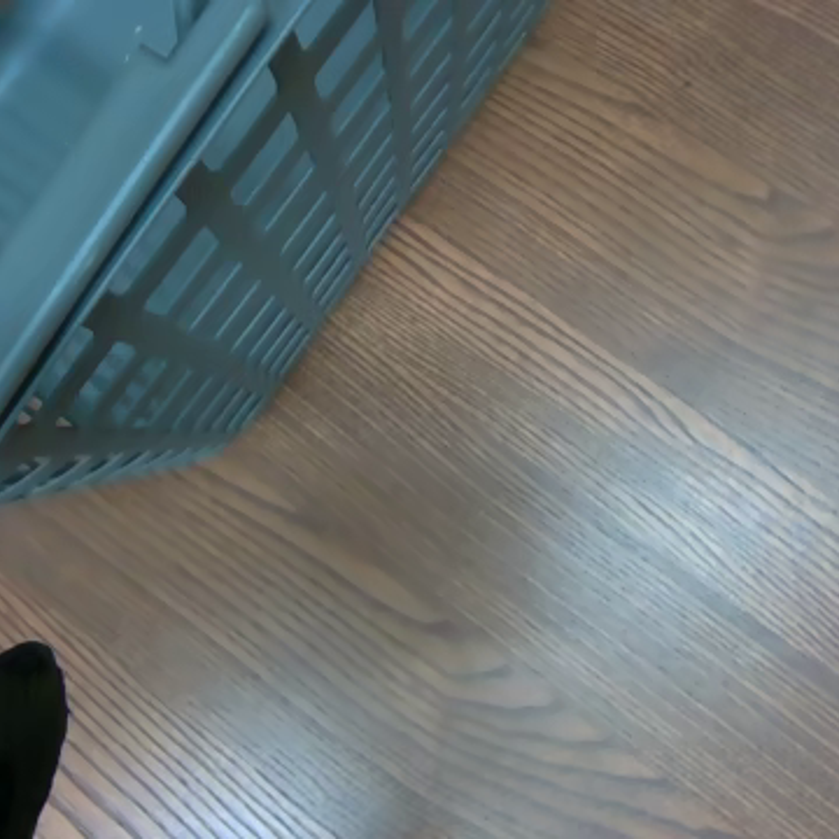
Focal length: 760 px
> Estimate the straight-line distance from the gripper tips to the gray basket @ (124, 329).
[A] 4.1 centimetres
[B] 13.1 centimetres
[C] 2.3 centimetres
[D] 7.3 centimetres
B
